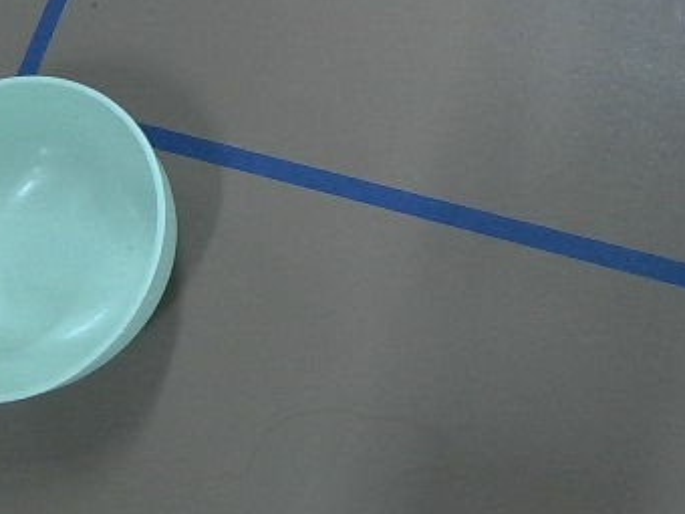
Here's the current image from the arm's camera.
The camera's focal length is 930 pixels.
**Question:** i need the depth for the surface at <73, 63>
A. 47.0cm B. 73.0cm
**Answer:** A

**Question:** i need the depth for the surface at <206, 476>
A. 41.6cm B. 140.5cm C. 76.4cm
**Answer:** A

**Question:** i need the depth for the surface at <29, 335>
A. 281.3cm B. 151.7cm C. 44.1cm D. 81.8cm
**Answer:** C

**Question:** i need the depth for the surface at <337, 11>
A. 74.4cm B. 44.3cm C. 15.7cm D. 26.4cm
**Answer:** B

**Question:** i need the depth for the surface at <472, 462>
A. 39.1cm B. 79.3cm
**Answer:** A

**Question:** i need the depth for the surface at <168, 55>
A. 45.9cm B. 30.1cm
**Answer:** A

